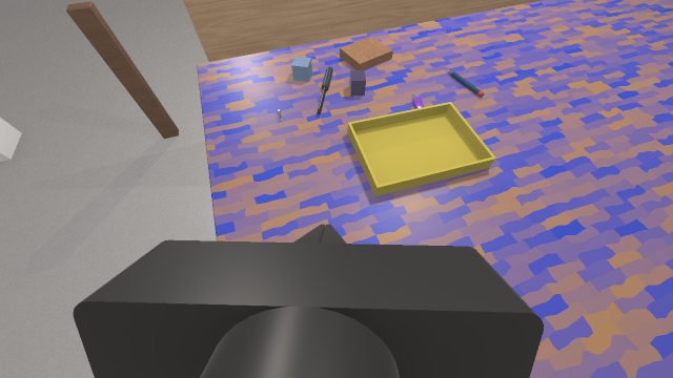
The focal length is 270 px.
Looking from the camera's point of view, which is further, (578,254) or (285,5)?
(285,5)

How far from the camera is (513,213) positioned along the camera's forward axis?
1.354ft

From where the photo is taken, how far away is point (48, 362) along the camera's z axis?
1081 millimetres

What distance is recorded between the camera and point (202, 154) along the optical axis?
1690 millimetres

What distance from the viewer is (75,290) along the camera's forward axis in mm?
1236

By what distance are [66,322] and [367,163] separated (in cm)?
156.2

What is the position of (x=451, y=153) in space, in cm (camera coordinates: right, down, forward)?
(20.7, -6.3, 47.6)

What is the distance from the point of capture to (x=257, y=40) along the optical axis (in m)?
0.93

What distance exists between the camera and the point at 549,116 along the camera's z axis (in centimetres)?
53.5

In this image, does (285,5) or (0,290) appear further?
(0,290)

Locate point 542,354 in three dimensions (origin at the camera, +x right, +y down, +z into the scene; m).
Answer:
(0.241, 0.194, 0.310)

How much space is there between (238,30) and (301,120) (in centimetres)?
58.6

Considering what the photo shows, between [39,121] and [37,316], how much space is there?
1.46 meters

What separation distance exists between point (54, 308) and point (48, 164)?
0.97m

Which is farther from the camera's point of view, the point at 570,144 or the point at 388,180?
the point at 570,144

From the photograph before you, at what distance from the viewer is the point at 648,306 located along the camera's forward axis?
1.113ft

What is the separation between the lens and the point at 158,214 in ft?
4.77
